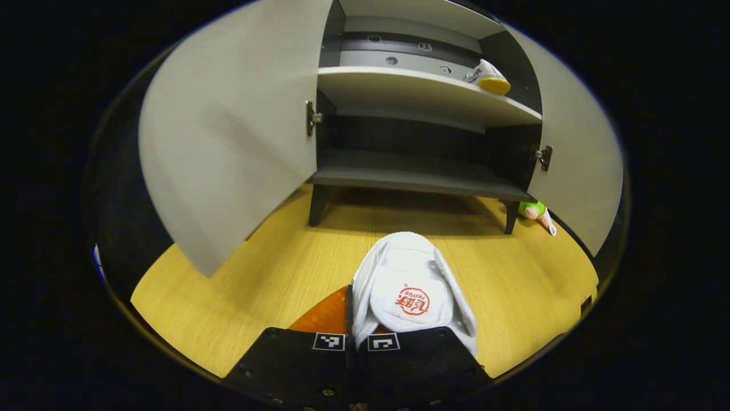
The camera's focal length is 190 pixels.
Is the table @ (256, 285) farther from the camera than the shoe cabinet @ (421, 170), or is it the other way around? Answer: Looks like the shoe cabinet.
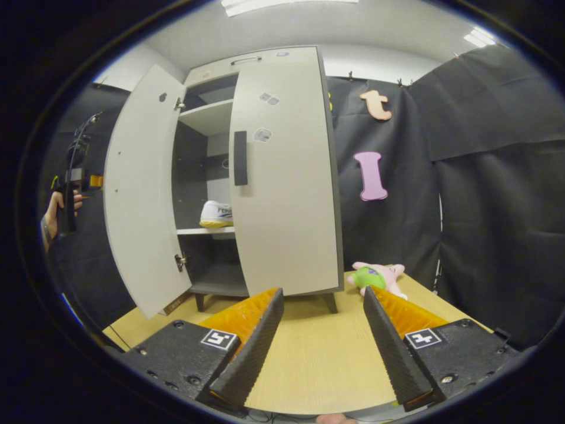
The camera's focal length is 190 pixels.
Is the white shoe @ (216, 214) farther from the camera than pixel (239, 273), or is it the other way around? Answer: Looks like pixel (239, 273).
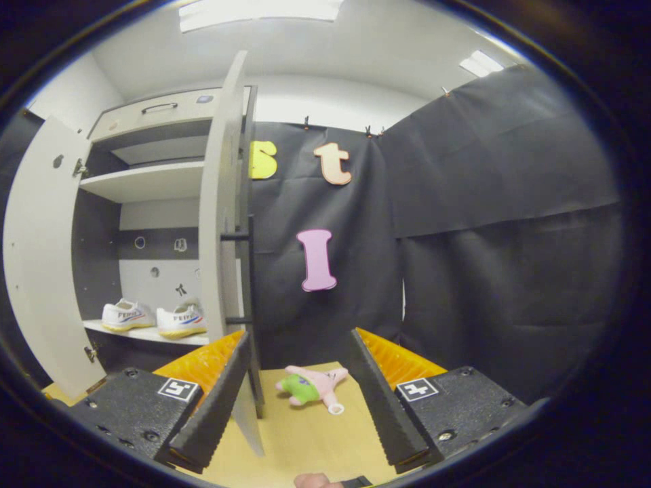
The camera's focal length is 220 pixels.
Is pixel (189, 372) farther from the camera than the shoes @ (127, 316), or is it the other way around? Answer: Looks like the shoes @ (127, 316).
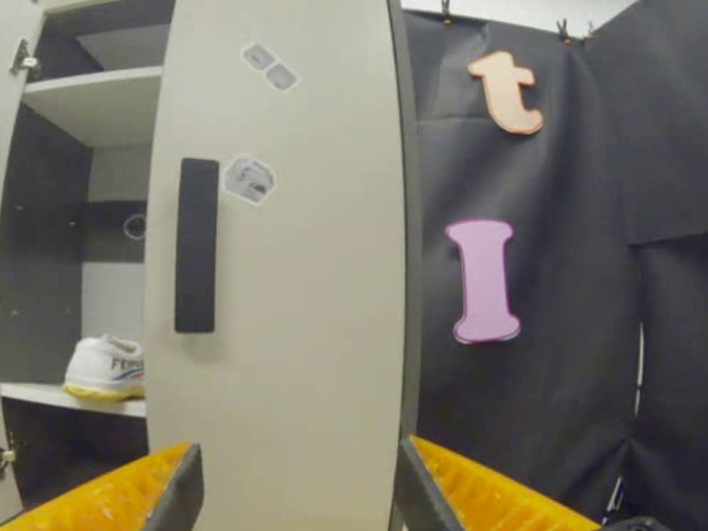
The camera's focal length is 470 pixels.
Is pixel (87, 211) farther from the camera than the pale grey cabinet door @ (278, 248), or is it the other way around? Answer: Looks like pixel (87, 211).
